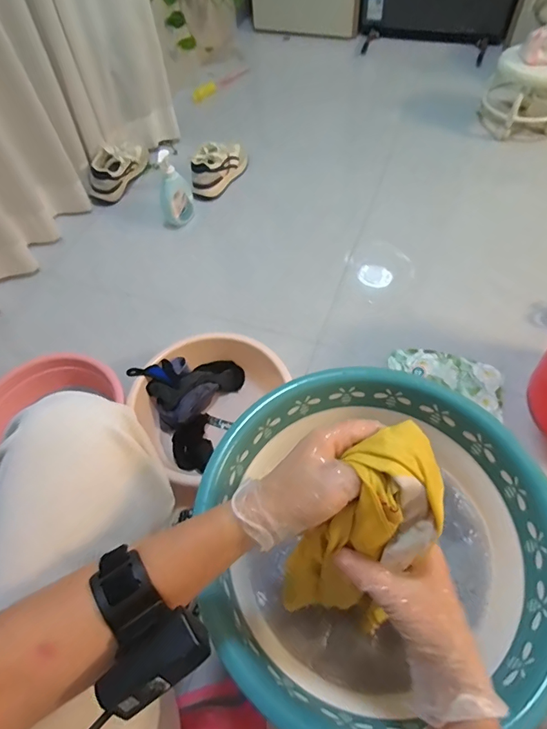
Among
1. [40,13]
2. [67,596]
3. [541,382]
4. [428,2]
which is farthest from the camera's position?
[428,2]

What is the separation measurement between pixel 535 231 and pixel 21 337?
1.950m

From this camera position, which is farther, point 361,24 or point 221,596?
point 361,24

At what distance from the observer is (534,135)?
147.0 centimetres

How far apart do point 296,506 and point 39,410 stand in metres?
0.253

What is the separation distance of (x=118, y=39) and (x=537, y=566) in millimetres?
1648

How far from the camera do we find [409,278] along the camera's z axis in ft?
7.059

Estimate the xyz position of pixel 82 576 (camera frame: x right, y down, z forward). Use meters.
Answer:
(-0.135, 0.150, 0.304)

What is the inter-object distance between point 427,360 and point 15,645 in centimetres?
85.6

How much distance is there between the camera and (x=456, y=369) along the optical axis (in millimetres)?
927

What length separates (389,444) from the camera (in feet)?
1.011

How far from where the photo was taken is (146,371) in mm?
877

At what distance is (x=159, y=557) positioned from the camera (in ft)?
1.009

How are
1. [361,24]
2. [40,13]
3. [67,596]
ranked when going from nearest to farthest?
[67,596] → [40,13] → [361,24]

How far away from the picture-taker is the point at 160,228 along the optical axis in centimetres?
125.4

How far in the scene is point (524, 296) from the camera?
1.924m

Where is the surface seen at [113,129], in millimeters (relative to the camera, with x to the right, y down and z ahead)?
(-510, -750, 1372)

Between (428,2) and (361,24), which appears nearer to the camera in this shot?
(428,2)

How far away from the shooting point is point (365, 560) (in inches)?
13.07

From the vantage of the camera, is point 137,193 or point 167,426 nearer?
point 167,426

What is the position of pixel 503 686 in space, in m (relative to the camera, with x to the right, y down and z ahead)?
(0.204, 0.285, 0.381)

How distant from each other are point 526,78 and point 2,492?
1754 mm

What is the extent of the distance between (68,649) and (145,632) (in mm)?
50
